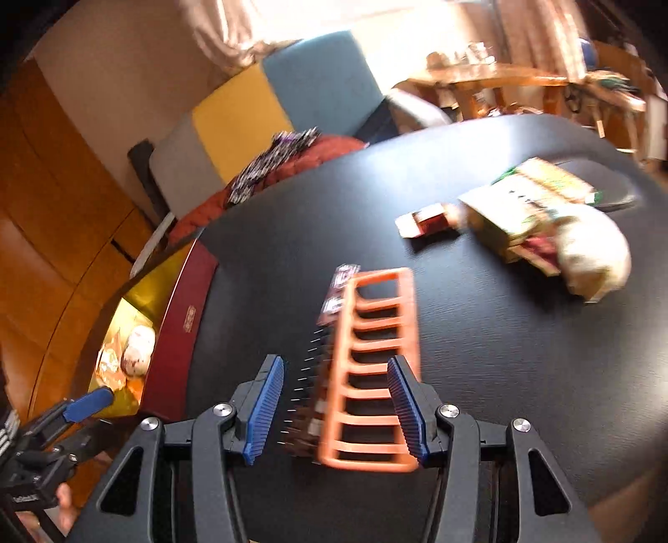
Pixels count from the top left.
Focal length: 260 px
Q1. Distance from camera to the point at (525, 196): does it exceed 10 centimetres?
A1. Yes.

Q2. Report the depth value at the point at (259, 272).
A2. Approx. 31.1 centimetres.

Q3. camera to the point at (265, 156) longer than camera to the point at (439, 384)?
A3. Yes.

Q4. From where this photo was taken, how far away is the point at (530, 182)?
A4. Approx. 18.6 centimetres.

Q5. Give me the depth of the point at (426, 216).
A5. Approx. 21.9 centimetres.

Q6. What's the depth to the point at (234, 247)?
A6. Approx. 39.1 centimetres.

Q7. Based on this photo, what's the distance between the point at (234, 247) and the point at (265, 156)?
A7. Approx. 48.9 centimetres.

